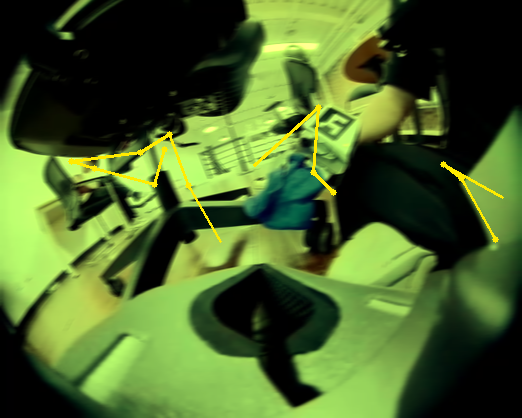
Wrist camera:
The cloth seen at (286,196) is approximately 114 millimetres in width.
